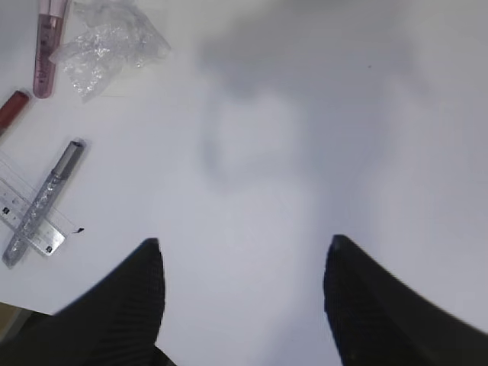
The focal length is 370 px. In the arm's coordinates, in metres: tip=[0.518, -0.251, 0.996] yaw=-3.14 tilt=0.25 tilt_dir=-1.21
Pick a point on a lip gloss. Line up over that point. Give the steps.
Lip gloss: at (46, 13)
Where the gripper would land: (258, 153)
Gap right in the image ≈ -0.177 m
Gap up in the image ≈ 0.115 m
Image right, in the arm's axes = (cos(yaw), sin(yaw)) = (cos(-3.14), sin(-3.14)) = (-1.000, -0.002)
Image up, in the arm's axes = (-sin(yaw), cos(yaw)) = (0.002, -1.000)
Move = gap right × image right + gap up × image up = -0.177 × (-1.000, -0.002) + 0.115 × (0.002, -1.000) = (0.177, -0.115) m
Goal = tip + move = (0.518, -0.251) + (0.177, -0.115) = (0.695, -0.366) m
Length of the move = √(0.177² + (-0.115)²) = 0.211 m
Lined up before moving (within 0.02 m)? 0.211 ≥ 0.02, so no
